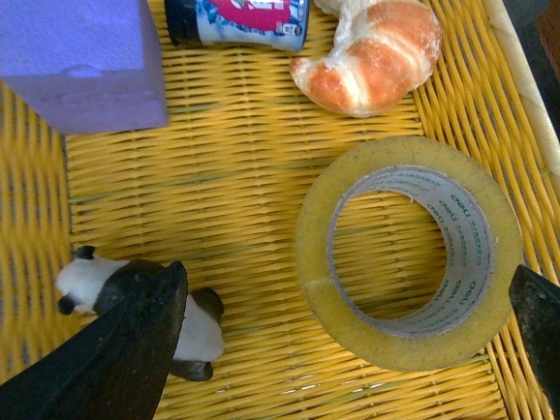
Question: After a left-right mirror of this image, would the tape sit in the left or right half?
Answer: left

Question: If the gripper shifted slightly right, as seen from its camera, would its distance to the tape become larger or smaller?
Answer: smaller

